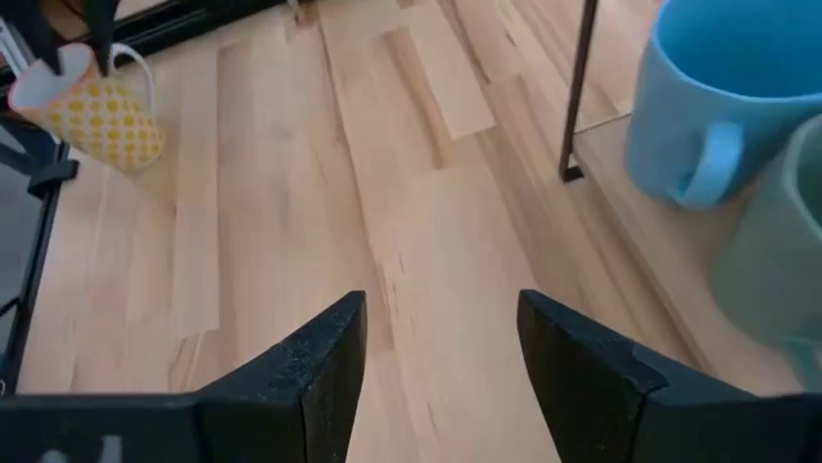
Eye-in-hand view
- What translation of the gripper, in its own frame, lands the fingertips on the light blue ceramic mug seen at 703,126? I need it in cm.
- Right: 12.4 cm, up: 3.6 cm, forward: 9.7 cm.
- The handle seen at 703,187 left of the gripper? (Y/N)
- N.
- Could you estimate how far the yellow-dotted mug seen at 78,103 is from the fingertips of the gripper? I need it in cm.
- Approx. 42.1 cm.
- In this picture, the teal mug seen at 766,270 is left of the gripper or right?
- Right.
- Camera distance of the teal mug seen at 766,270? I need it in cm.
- Approx. 17.2 cm.
